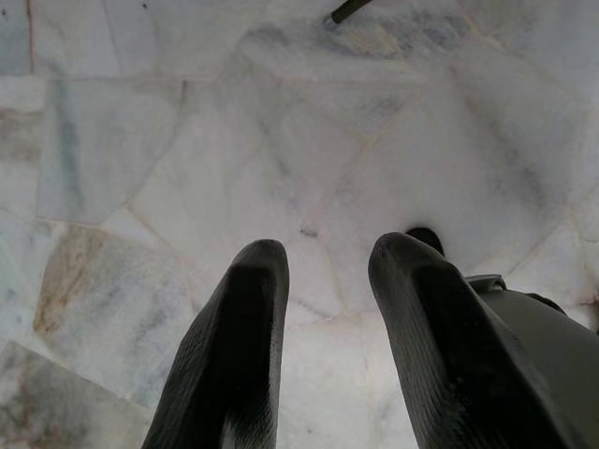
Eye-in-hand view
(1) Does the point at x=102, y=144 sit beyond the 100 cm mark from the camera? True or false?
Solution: False
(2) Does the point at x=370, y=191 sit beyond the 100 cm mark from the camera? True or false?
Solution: False
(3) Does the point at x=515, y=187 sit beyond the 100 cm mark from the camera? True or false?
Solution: False
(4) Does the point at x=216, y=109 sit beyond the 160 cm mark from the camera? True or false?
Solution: False
